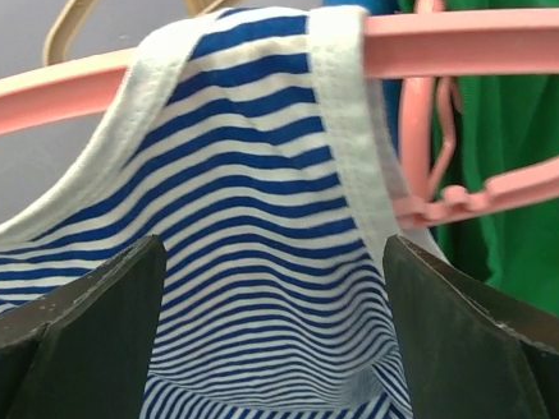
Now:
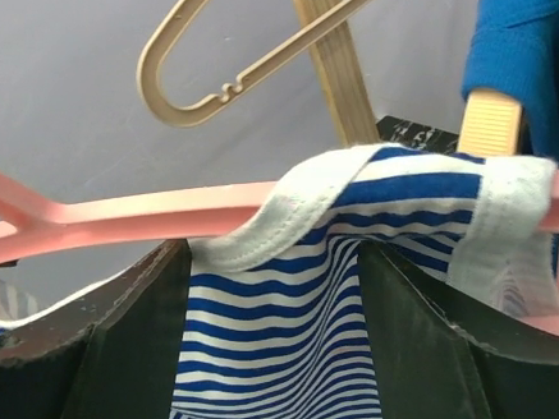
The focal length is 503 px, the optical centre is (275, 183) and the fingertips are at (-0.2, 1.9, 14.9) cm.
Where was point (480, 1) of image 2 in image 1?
out of view
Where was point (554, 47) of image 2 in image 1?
[389, 2]
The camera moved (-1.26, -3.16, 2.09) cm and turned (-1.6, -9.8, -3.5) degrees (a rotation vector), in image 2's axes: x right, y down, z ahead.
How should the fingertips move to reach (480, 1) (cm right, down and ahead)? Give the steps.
Match in image 1: out of view, so can't triangulate
Depth ≈ 20.5 cm
Right of the camera ≈ 8.5 cm
Down from the camera ≈ -7.5 cm
From the fingertips = (right, down, depth) - fingertips = (8.5, -7.5, 20.5) - (-0.2, 1.9, 14.9) = (8.7, -9.4, 5.6) cm
If I closed now, would that point be between the fingertips? no
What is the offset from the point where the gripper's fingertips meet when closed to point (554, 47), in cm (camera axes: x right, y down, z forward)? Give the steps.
Match in image 1: (389, 2)
Lens distortion: small
With the camera's turn undone = (389, 2) rotated by (1.6, 9.8, 3.5) degrees = (498, -15)
Parallax in y = -15 - 47 = -62 px
Pixels from centre = -15 - 183 = -198 px
Depth = (focal length * move down - pixels from centre * move ahead) / parallax = (503 * (-3.16) - (-198) * 2.09) / (-62) = (-1589.48 - (-413.82)) / (-62) = -1175.66 / (-62) = 19.0 cm
Right of the camera ≈ 10.7 cm
Down from the camera ≈ -5.2 cm
From the fingertips = (right, down, depth) - fingertips = (10.7, -5.2, 19.0) - (-0.2, 1.9, 14.9) = (10.9, -7.1, 4.1) cm
If I closed now, would that point be between the fingertips? no
